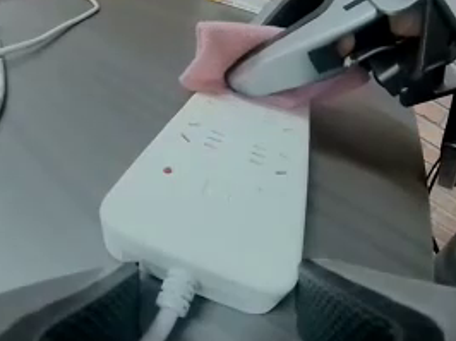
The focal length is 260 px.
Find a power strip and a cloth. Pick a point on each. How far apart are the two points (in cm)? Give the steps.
Power strip: pixel (215, 191), depth ≈ 11.4 cm
Cloth: pixel (215, 52), depth ≈ 16.2 cm
Difference across the image ≈ 7.9 cm
Depth difference = 16.2 − 11.4 = 4.8 cm
Straight-line distance = √(difference across the image² + depth difference²) = √(7.9² + 4.8²) = 9.2 cm
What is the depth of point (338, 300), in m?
0.063
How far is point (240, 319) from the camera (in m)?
0.100
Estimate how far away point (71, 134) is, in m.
0.164
